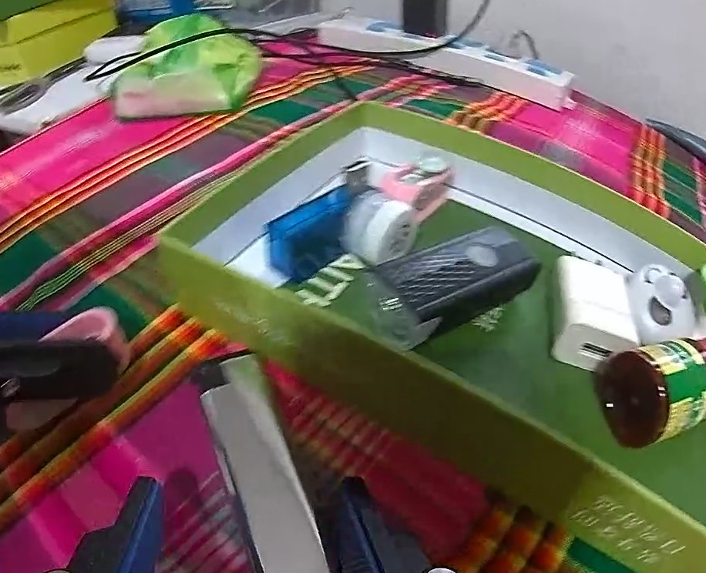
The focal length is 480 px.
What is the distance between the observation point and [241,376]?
0.426 ft

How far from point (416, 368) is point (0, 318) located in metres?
0.131

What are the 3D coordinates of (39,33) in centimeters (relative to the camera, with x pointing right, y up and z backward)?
(-33.3, 32.1, -41.0)

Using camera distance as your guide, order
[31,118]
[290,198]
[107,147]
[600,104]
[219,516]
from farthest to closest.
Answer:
1. [600,104]
2. [31,118]
3. [107,147]
4. [290,198]
5. [219,516]

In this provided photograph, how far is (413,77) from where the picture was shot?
39.0 centimetres

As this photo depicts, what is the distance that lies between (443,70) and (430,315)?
0.349 meters

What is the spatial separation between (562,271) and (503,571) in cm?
11.1

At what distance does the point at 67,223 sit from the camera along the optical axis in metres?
0.212

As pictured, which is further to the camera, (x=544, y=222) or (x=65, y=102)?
(x=65, y=102)

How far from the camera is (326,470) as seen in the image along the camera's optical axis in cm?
12.7

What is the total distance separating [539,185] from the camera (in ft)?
0.704

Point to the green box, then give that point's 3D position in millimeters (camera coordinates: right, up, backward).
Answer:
(325, 347), at (-7, -17, -129)

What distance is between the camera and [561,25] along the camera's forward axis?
0.503 metres

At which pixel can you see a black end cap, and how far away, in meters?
(212, 374), 0.131 meters

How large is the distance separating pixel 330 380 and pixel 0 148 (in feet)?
2.915

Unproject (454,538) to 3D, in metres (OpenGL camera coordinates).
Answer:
(0.031, -0.066, -0.115)

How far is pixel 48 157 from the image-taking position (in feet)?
0.891

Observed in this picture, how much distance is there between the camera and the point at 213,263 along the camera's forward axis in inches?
5.30

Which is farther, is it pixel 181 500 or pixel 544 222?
pixel 544 222
